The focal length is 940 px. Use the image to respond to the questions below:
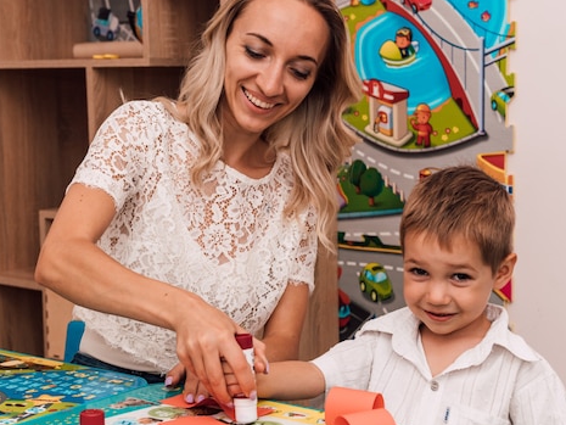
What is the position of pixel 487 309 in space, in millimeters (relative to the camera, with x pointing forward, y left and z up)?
(1549, -338, -161)

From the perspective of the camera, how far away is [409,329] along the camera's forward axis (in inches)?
61.2

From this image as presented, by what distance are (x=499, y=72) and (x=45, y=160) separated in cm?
172

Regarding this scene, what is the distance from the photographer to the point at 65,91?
345 cm

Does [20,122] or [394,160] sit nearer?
[394,160]

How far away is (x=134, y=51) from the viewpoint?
2832 mm

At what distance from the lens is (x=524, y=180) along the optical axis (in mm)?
2433

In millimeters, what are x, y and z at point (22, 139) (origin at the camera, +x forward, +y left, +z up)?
(3318, 909, 255)

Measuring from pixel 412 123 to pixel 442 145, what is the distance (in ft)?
0.37

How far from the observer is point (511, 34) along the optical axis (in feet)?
7.89

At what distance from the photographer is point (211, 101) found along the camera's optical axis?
6.08 feet

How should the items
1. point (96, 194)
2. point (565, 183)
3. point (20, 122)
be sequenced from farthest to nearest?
point (20, 122) → point (565, 183) → point (96, 194)

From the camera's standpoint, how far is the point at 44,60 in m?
3.11

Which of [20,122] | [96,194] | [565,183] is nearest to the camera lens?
[96,194]

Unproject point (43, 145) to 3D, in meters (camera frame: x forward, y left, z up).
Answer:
(3.39, 0.86, 0.24)

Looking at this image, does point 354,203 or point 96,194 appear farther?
point 354,203

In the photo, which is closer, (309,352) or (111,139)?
(111,139)

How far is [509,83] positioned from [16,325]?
6.44 ft

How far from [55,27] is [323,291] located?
1468 mm

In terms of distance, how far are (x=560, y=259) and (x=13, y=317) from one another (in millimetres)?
1957

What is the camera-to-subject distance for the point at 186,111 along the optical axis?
188 centimetres

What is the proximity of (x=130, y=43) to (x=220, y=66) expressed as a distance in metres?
1.08

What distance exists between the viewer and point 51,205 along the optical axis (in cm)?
342
